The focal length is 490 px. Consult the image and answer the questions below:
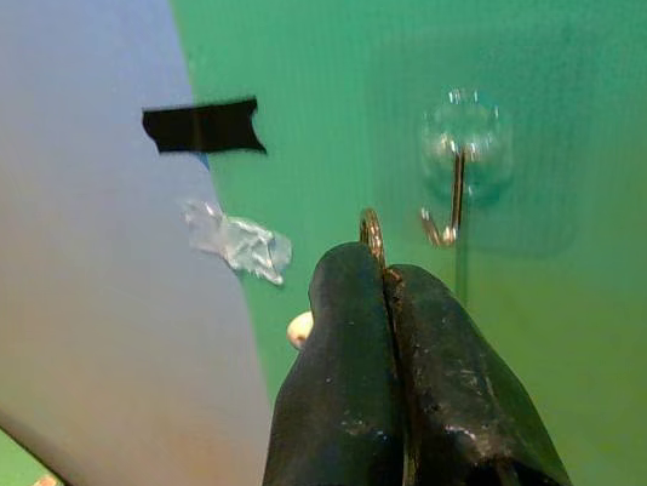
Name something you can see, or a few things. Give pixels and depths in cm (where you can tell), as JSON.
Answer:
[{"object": "hook", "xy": [457, 199], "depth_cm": 13.8}, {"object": "metal key ring", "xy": [371, 228]}, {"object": "crumpled clear scrap", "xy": [239, 240]}]

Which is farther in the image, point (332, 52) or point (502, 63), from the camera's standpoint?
point (332, 52)

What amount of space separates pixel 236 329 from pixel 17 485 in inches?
19.22

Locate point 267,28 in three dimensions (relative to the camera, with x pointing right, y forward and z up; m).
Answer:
(-0.017, 0.152, 0.065)

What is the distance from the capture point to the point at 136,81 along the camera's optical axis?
0.203 m

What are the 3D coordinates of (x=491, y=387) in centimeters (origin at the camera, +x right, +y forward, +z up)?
(2.1, 6.1, -1.8)

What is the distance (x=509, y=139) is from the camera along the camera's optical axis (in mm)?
124

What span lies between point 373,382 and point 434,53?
0.095 meters

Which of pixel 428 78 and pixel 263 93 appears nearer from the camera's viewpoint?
pixel 428 78

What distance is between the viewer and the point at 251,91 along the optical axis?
0.547 ft

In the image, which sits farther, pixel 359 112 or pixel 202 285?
pixel 202 285

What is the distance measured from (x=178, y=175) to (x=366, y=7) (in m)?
0.116

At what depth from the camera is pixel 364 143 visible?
149mm

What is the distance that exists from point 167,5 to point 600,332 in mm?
173

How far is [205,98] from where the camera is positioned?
182mm

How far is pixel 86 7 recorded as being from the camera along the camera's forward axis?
8.00 inches

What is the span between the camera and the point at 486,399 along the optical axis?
59mm

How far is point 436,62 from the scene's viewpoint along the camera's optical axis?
0.126 metres
